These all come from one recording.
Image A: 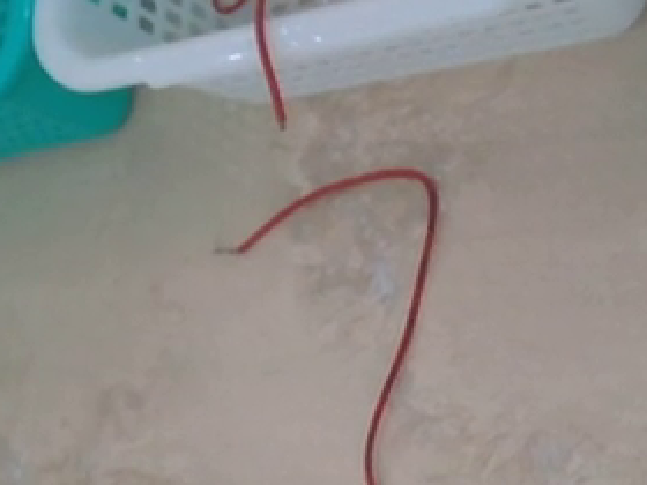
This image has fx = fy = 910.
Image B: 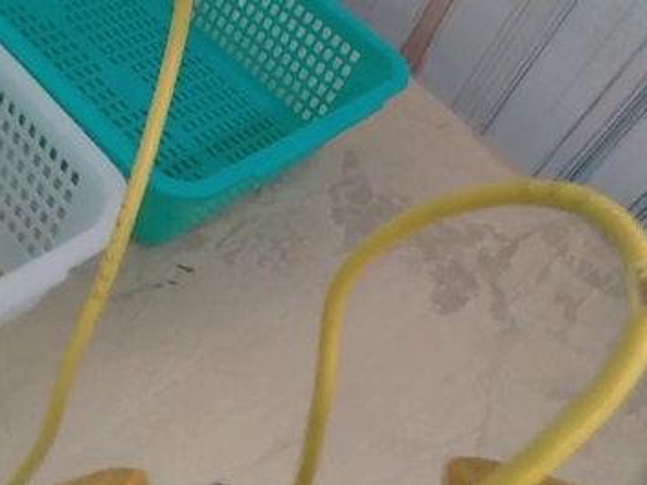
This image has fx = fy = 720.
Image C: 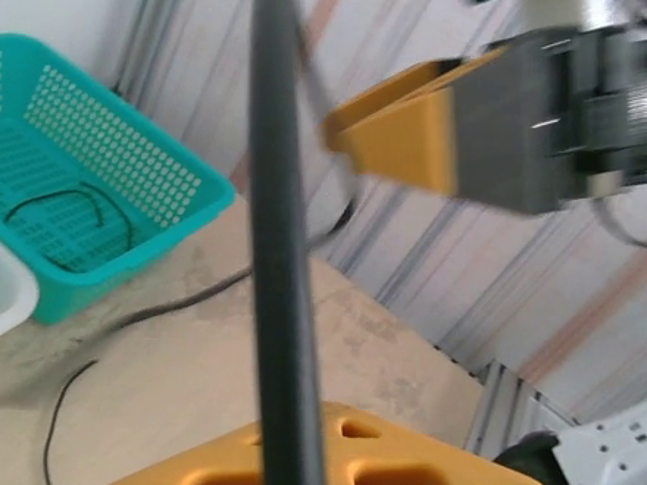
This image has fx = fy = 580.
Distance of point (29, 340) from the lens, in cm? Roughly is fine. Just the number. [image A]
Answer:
49
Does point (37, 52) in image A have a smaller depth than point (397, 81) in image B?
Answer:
yep
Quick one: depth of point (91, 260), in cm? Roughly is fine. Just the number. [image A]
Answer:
49
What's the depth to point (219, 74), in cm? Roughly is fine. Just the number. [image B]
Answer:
63
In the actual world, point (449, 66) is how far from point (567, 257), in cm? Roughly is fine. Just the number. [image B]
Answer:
26
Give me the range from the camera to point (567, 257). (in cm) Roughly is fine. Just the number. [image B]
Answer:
66
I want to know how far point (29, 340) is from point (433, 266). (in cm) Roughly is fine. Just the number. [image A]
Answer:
23
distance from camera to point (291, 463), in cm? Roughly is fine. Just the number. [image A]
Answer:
39
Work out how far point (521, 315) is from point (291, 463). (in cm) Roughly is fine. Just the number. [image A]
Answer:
12
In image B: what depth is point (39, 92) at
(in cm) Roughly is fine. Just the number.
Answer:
40
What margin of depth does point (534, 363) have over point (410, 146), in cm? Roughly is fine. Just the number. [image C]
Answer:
63
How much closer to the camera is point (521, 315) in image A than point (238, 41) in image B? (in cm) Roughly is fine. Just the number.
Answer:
27
